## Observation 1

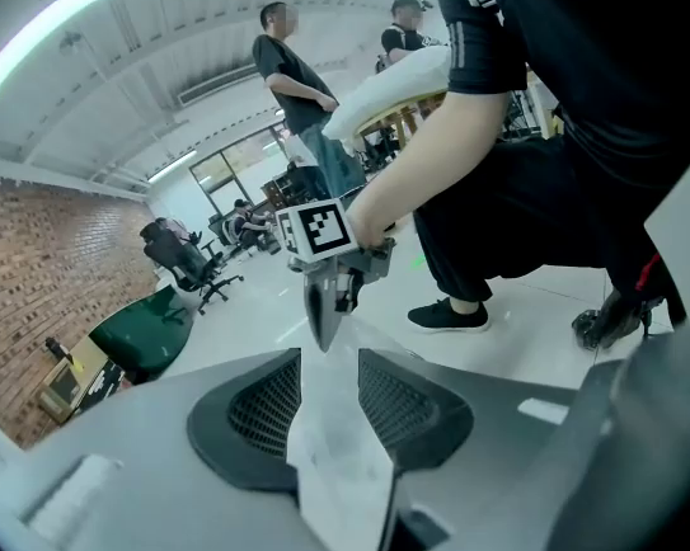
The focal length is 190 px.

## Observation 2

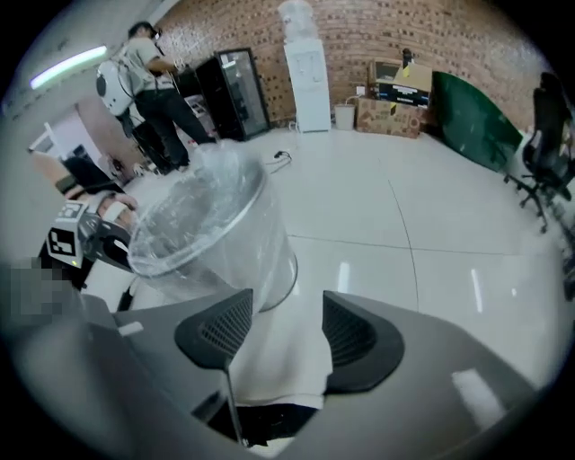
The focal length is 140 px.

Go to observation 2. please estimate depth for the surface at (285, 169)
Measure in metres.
0.76 metres
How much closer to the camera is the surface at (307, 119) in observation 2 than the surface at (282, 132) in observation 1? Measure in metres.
3.16 metres
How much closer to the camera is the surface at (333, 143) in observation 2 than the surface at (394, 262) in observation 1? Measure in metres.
0.21 metres
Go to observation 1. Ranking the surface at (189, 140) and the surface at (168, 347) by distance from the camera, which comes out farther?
the surface at (189, 140)
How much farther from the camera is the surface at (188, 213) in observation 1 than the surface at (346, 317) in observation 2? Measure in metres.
3.75 metres
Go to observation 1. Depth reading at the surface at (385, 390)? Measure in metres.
0.08 metres
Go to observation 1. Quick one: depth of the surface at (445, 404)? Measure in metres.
0.06 metres
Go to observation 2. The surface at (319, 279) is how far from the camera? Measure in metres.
0.35 metres
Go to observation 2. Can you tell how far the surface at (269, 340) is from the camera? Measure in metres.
0.27 metres
